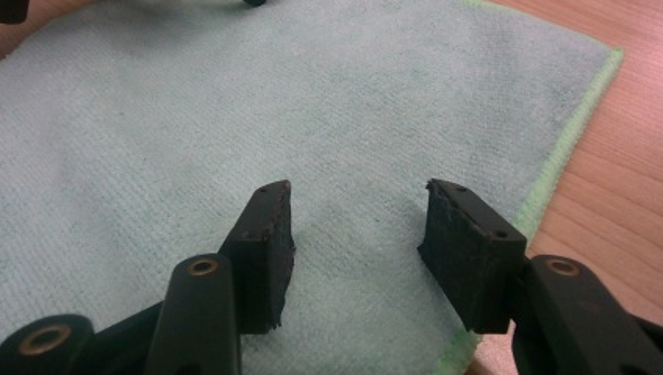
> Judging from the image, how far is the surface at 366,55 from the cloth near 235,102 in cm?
6.6
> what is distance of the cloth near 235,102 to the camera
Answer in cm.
15.4
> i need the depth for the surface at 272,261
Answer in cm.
7.5
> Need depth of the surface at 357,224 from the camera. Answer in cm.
11.7
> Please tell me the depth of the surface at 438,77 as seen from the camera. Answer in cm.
15.0
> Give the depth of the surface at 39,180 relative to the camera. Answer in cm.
13.1
